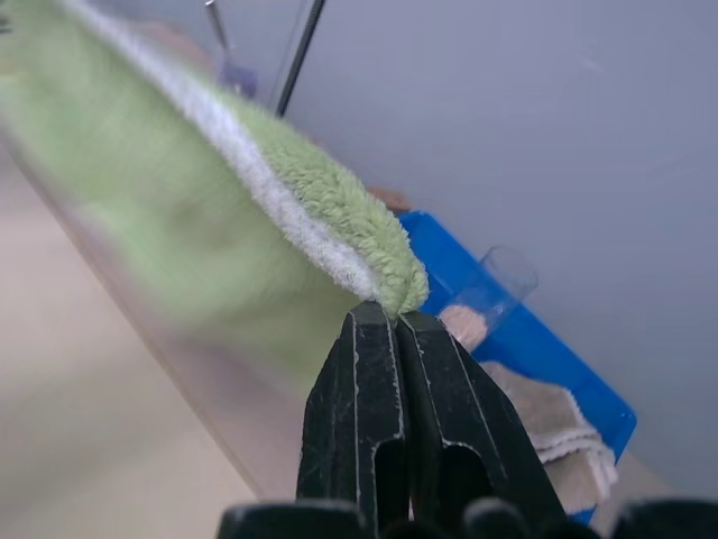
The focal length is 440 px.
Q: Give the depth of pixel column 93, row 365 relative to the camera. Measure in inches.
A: 13.1 inches
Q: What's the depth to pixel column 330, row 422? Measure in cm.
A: 6.3 centimetres
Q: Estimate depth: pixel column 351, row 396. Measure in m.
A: 0.064 metres
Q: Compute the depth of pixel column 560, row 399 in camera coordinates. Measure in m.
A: 0.455 metres
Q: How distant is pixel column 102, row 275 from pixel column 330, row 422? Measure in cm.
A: 40.0 centimetres
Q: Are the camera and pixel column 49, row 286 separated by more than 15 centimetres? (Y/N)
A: Y
